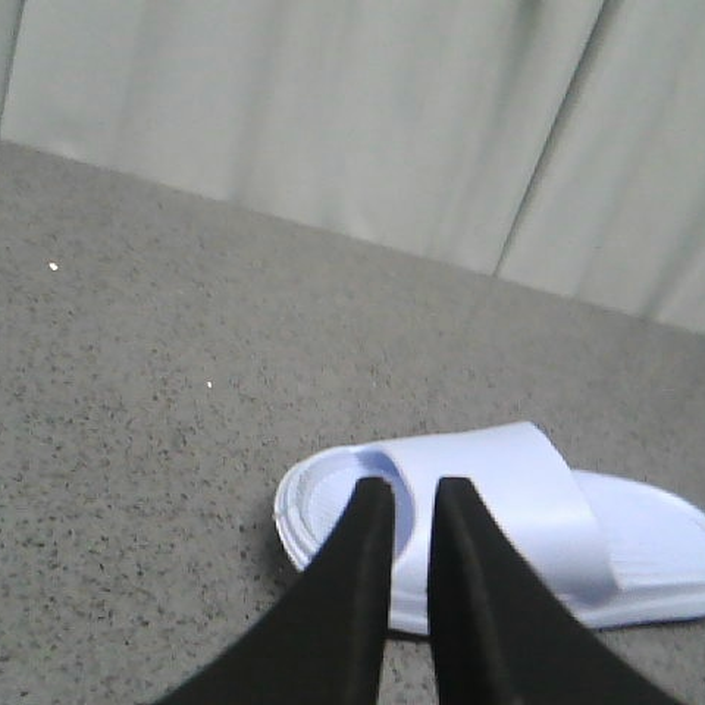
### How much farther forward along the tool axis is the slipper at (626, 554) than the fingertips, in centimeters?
18.1 centimeters

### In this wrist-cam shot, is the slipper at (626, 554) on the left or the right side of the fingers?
right

